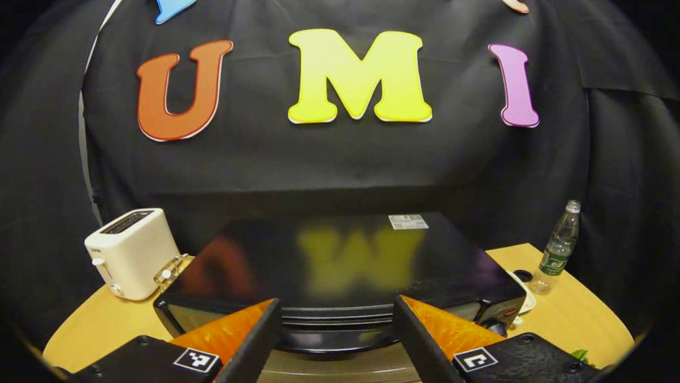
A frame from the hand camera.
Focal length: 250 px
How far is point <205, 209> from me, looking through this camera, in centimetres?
about 51.6 centimetres
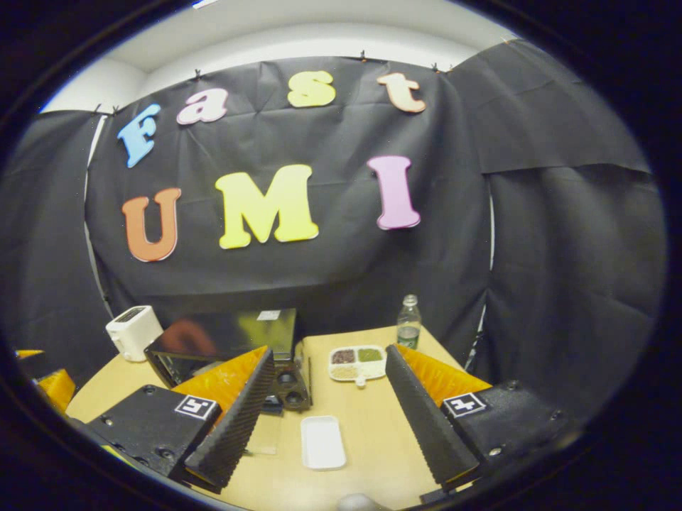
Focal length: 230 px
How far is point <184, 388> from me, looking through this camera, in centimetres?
about 7.1 centimetres
